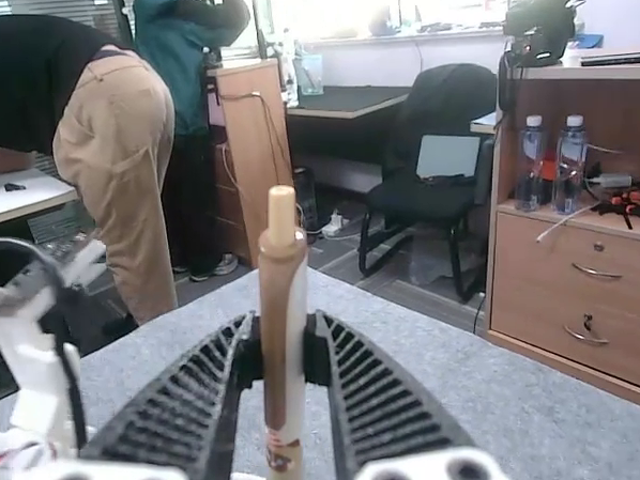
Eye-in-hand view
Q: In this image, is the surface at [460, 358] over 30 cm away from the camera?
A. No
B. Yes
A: B
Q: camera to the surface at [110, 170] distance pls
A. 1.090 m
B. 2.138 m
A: A
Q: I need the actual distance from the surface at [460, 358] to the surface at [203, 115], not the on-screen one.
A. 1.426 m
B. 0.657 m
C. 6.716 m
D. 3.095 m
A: A
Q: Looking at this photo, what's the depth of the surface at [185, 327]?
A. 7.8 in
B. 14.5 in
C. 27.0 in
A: C
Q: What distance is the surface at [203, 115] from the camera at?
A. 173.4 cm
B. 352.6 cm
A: A
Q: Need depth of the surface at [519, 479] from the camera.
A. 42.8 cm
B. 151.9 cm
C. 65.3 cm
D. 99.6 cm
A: A
